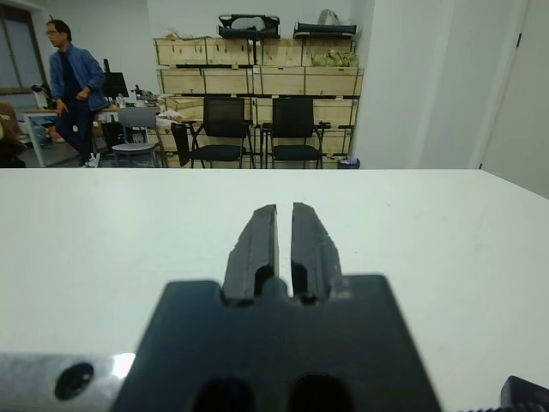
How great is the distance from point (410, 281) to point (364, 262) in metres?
0.053

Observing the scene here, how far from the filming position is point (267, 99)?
2841 millimetres

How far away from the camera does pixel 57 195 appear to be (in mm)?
478

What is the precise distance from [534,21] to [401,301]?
8.987 ft

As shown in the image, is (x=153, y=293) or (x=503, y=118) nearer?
(x=153, y=293)

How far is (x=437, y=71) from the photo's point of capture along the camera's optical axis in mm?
2187

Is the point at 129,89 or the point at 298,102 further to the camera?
the point at 129,89

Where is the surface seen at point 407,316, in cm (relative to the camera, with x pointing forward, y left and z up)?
(23.3, -11.4, -8.8)

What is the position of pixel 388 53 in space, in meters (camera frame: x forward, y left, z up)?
(2.268, -0.941, 1.492)

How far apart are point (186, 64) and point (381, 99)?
2253 mm

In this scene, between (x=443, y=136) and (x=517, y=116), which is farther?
(x=443, y=136)

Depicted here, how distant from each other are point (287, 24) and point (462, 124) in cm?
214.8

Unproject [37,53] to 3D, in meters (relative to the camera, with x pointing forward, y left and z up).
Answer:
(3.733, 3.795, 2.571)

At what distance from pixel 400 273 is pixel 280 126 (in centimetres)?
261.7

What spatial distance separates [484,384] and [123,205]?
0.515 meters

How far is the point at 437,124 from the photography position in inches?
91.70

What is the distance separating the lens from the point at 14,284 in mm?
256

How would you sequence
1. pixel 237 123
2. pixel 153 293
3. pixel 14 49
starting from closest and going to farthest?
1. pixel 153 293
2. pixel 237 123
3. pixel 14 49

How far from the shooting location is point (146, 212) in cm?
41.8

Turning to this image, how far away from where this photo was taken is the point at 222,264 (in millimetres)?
297

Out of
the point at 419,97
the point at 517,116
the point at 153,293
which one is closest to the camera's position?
the point at 153,293

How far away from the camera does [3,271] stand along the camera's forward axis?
10.75 inches

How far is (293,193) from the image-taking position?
51.0cm
